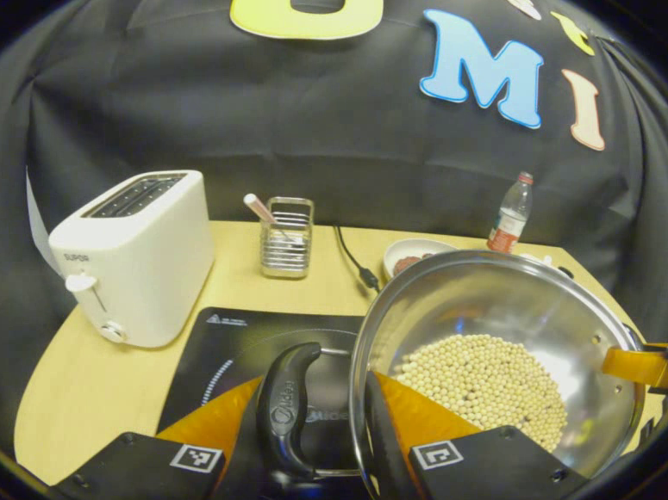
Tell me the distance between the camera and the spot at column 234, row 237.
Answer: Roughly 518 millimetres
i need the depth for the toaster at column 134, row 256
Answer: Roughly 202 millimetres
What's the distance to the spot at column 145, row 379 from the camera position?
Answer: Roughly 221 millimetres
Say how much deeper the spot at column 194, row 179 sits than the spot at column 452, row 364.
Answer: Roughly 120 millimetres
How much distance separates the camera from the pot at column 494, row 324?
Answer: Roughly 234 millimetres
